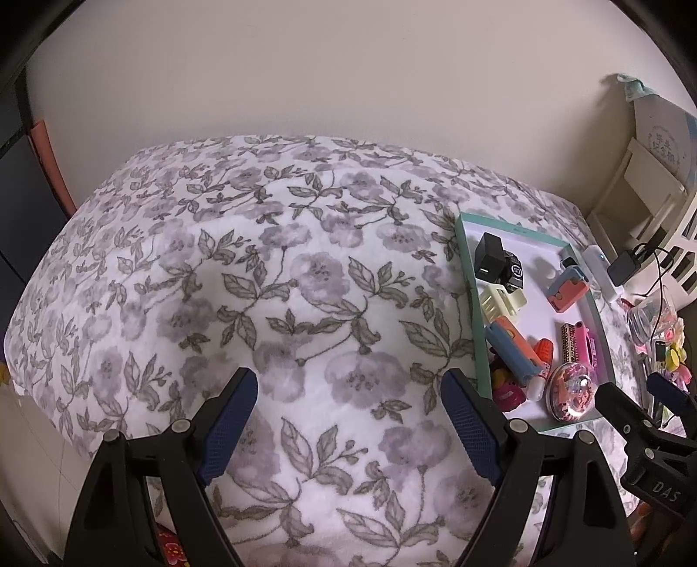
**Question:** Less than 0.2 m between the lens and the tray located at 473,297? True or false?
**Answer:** false

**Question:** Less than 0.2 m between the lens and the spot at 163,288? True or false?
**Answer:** false

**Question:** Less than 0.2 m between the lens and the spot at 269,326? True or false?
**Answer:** false

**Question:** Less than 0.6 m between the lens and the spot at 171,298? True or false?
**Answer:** true

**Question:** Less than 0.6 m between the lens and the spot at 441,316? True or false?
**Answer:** true

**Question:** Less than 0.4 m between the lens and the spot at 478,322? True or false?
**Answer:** true

